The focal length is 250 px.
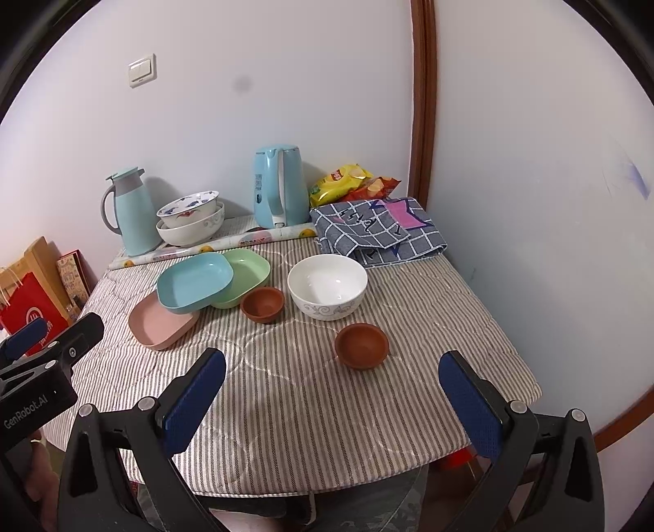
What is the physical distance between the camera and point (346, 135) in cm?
63.7

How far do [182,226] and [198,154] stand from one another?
232mm

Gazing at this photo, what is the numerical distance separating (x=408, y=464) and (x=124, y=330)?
0.52 metres

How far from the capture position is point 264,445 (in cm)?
23.8

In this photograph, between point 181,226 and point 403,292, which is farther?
point 181,226

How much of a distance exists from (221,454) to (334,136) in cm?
74.8

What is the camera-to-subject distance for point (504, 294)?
18.74 inches

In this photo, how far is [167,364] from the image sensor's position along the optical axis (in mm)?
313

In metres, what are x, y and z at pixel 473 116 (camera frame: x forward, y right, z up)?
(0.437, 0.336, 0.388)

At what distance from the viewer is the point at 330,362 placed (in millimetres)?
331

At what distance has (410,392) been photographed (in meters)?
0.29

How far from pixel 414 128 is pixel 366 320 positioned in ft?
2.02

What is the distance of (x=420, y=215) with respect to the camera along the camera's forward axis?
556mm

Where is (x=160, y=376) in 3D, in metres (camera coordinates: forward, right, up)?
(0.294, -0.260, -0.147)

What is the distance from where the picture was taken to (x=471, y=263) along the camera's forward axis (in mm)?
587

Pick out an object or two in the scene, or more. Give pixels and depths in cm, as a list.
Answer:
- teal thermos (131, 211): 48.3 cm
- white bowl (327, 287): 42.1 cm
- blue kettle (280, 186): 52.9 cm
- folded checked cloth (378, 231): 53.3 cm

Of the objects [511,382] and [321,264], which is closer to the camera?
[511,382]
